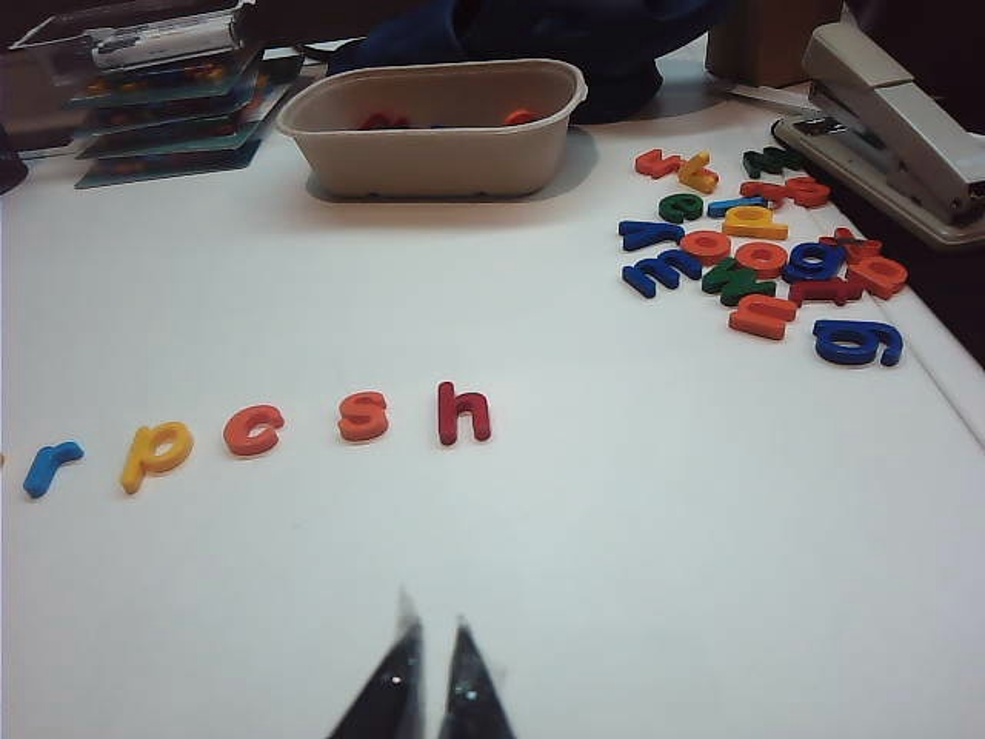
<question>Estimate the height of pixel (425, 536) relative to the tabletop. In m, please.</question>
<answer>0.000 m</answer>
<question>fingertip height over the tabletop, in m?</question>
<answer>0.108 m</answer>
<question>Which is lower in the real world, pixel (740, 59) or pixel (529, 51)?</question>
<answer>pixel (740, 59)</answer>
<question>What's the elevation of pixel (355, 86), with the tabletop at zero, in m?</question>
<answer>0.042 m</answer>
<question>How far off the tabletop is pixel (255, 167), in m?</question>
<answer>0.000 m</answer>
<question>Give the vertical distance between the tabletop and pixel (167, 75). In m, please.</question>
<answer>0.049 m</answer>
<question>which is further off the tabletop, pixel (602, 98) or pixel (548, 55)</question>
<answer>pixel (548, 55)</answer>
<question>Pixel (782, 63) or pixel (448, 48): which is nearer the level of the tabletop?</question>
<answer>pixel (782, 63)</answer>
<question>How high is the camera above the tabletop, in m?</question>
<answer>0.197 m</answer>
